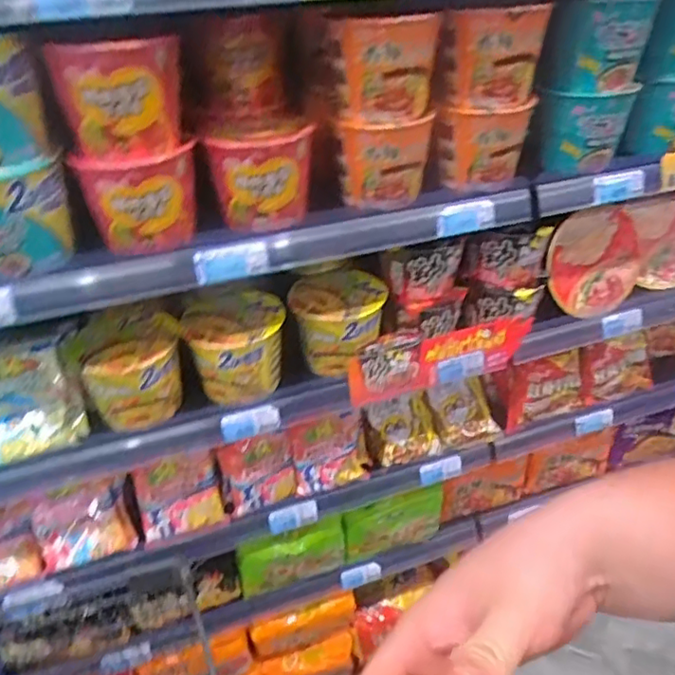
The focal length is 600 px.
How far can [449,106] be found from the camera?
73.4 centimetres

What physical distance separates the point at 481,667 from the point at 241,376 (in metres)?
0.601

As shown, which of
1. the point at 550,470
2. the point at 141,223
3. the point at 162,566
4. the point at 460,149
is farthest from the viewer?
the point at 550,470

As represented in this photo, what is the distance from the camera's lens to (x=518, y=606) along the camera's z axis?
0.267m

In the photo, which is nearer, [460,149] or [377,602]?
[460,149]

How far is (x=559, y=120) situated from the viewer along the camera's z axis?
2.542ft

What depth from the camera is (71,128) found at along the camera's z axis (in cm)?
59.9

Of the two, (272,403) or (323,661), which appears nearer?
(272,403)

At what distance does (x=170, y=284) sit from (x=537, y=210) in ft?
1.609

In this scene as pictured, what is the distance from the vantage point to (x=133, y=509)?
0.920 meters

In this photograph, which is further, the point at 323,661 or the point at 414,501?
the point at 323,661

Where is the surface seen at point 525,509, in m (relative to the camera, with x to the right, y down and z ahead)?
(0.377, 0.345, 1.193)

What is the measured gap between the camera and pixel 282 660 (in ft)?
3.831

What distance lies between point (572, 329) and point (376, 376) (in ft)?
1.094

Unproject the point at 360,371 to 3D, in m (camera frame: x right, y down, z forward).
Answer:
(0.033, 0.048, 0.854)

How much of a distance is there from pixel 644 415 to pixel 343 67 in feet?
2.941

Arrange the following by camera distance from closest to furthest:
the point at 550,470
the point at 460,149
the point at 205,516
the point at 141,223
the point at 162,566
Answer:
1. the point at 141,223
2. the point at 460,149
3. the point at 162,566
4. the point at 205,516
5. the point at 550,470

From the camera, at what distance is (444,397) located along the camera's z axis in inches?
41.35

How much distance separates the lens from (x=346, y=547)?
108.0 cm

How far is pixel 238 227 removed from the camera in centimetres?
70.0

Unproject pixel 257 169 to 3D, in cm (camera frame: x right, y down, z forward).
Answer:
(-8.7, -18.4, 65.0)

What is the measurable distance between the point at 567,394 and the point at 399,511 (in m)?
0.367

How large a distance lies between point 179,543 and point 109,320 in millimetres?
359
